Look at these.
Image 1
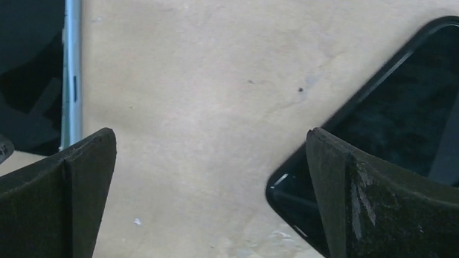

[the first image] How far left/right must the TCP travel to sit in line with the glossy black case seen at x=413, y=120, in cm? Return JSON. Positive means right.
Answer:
{"right_cm": 11.1}
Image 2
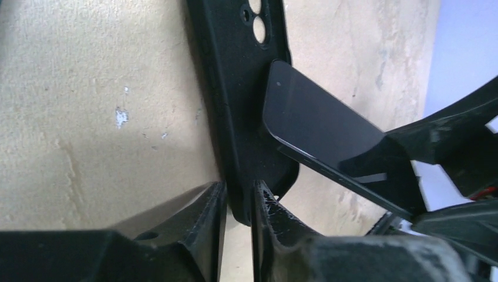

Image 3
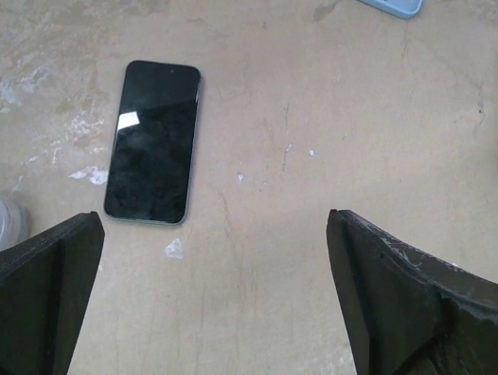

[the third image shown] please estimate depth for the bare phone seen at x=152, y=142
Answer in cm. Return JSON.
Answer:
{"answer_cm": 35.9}
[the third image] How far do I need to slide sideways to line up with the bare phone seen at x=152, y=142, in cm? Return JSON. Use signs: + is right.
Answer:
{"right_cm": -6.6}
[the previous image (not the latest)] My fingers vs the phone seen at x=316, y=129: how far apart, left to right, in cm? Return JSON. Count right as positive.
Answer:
{"right_cm": 4.8}
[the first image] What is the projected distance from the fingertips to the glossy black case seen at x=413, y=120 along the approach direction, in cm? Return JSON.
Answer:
{"answer_cm": 2.1}
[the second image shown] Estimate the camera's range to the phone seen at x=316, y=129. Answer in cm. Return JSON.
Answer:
{"answer_cm": 15.8}
